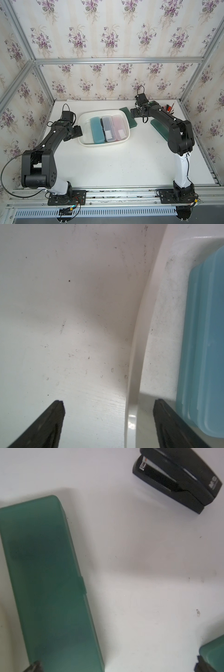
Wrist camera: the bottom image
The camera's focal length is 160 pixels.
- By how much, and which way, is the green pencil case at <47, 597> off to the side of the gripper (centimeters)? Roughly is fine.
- Maybe 7 cm to the left.
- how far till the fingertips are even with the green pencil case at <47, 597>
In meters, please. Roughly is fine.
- 0.08 m from the fingertips.
